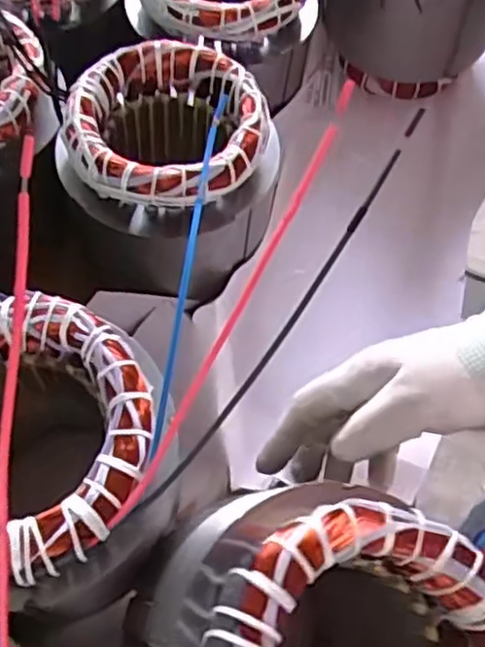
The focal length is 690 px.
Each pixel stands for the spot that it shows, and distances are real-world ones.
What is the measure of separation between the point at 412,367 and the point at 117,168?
8.14 inches

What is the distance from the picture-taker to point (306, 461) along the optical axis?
41.8 cm

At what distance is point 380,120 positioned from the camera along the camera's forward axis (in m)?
0.652

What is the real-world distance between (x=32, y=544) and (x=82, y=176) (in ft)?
0.747

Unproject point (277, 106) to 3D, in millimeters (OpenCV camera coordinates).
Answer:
(30, -186, 580)

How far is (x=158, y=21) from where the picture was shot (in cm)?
49.8

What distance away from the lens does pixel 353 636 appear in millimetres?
426

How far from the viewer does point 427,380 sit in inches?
13.29

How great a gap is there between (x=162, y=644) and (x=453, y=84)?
0.557m

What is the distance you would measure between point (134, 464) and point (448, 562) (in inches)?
5.58

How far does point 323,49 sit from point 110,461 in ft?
1.779

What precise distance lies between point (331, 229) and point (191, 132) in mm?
175

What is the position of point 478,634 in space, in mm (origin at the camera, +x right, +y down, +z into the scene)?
(99, 130, 300)

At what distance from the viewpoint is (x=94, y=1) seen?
0.537m

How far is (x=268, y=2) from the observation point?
1.603ft

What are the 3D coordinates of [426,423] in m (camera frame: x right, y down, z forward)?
(0.089, 0.048, 0.341)

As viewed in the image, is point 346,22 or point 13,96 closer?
point 13,96

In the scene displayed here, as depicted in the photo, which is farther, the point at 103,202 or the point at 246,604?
the point at 103,202

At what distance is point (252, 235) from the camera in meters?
0.487

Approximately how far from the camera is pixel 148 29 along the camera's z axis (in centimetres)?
51.9

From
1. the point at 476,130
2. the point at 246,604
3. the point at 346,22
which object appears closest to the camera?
the point at 246,604

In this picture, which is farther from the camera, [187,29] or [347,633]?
[187,29]

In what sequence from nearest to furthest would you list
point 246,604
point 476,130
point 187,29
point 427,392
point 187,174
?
point 246,604
point 427,392
point 187,174
point 187,29
point 476,130
